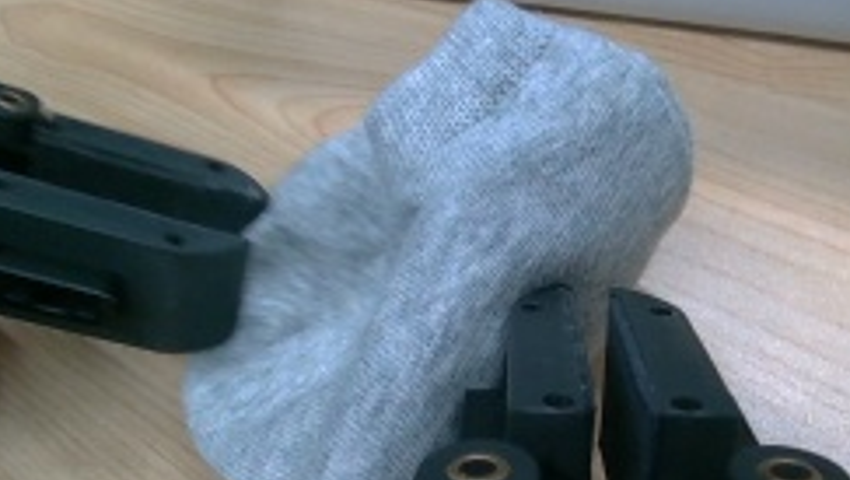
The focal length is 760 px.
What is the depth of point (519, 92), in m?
0.093
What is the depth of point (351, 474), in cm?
9.2
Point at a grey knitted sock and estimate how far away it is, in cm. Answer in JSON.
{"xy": [498, 190], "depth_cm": 8.9}
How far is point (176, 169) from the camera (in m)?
0.136
